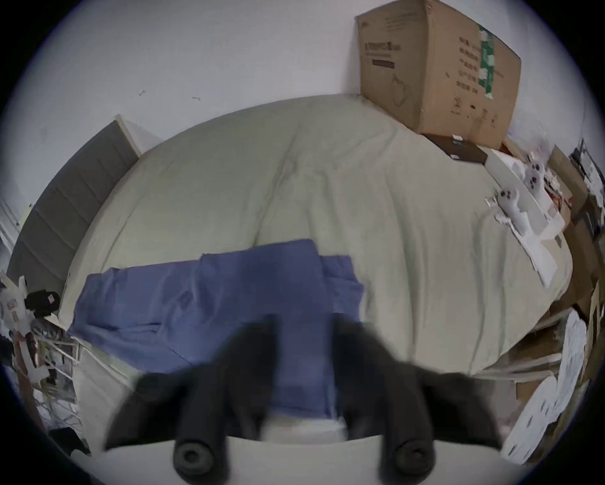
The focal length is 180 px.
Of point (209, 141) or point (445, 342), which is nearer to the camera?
point (445, 342)

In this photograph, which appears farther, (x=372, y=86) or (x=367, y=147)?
(x=372, y=86)

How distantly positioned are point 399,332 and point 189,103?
1303 mm

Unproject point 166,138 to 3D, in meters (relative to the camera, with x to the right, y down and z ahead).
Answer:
(-0.894, -0.678, 0.853)

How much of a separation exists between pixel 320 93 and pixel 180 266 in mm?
1068

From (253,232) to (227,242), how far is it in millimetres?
47

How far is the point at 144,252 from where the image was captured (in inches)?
11.82

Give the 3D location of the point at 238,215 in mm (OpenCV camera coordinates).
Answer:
(-114, -48, 311)

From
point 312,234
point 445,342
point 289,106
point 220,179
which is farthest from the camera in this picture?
point 289,106

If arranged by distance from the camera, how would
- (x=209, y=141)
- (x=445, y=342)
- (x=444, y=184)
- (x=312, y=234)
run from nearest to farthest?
1. (x=445, y=342)
2. (x=312, y=234)
3. (x=444, y=184)
4. (x=209, y=141)

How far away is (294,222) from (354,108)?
25.36 inches

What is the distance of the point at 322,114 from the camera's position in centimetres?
56.3

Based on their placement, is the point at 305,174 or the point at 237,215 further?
the point at 305,174

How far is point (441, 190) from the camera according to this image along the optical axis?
0.966 feet

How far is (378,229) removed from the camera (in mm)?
260

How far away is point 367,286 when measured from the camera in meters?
0.21

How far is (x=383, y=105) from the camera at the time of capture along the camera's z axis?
59.9cm

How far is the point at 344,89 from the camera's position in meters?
0.78

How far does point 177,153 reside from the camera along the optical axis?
58.4cm

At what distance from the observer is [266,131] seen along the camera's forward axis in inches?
20.42

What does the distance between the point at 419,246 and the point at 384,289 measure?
9.2 cm

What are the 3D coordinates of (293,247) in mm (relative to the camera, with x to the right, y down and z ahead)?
(-13, 6, 248)

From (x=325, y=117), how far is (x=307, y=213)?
0.47 meters
